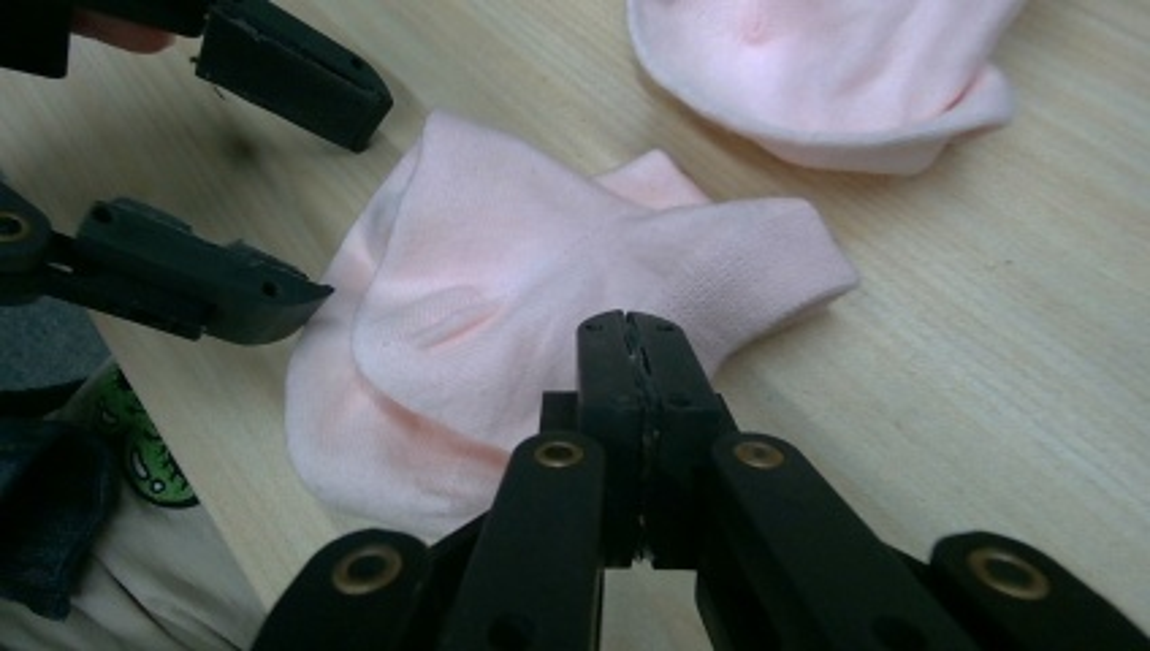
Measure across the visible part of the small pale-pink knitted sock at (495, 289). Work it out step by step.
Physical size ≈ 10.3 cm
Edge pixels: (287, 416), (681, 177)
Size in the image = √((681 − 287)² + (416 − 177)²) = 461 px
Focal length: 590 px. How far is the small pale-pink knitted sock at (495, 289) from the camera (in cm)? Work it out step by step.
Distance from the camera = focal length × physical size ÷ size in the image = 590 × 10.3 ÷ 461 = 13.2 cm
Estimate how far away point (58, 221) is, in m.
0.173
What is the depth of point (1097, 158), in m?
0.122
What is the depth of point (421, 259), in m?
0.125
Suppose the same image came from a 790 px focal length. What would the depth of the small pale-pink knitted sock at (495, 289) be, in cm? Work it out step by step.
Distance from the camera = focal length × physical size ÷ size in the image = 790 × 10.3 ÷ 461 = 17.7 cm
